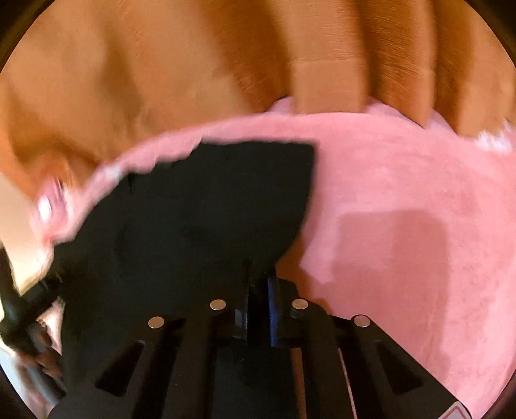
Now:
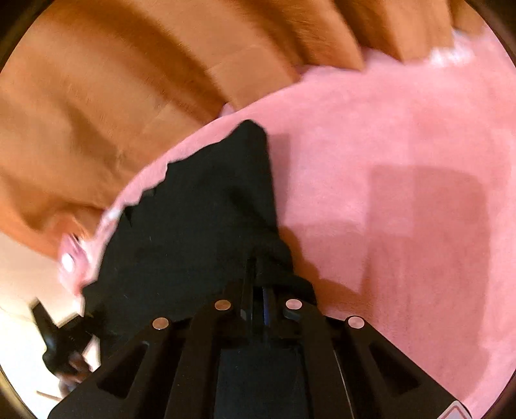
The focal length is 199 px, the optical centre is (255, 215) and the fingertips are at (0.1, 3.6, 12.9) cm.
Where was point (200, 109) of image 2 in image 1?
[255, 94]
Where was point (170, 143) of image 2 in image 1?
[209, 118]
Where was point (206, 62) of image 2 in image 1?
[294, 53]
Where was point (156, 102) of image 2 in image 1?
[216, 70]
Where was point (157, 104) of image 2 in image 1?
[215, 73]
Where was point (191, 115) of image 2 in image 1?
[245, 97]
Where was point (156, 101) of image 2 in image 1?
[216, 68]
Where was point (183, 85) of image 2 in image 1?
[251, 63]
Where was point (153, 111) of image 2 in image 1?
[208, 78]
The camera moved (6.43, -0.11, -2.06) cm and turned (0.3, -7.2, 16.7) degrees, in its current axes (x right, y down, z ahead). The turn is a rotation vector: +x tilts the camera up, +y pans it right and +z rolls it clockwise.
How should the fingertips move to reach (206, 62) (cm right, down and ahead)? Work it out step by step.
Match in image 1: (294, 53)
Lens distortion: too large to triangulate
Estimated depth ≈ 16.8 cm
Right of the camera ≈ -5.4 cm
Down from the camera ≈ -17.1 cm
Offset = (right, down, depth) - fingertips = (-5.4, -17.1, 16.8) - (0.1, 3.6, 12.9) = (-5.5, -20.7, 3.9) cm
If I closed now, would that point be between the fingertips? no
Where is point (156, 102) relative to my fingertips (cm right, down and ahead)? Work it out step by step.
Match in image 1: (216, 70)
Lens distortion: too large to triangulate
Estimated depth ≈ 22.0 cm
Right of the camera ≈ -13.8 cm
Down from the camera ≈ -15.8 cm
Offset = (right, down, depth) - fingertips = (-13.8, -15.8, 22.0) - (0.1, 3.6, 12.9) = (-13.9, -19.4, 9.1) cm
If I closed now, would that point be between the fingertips? no
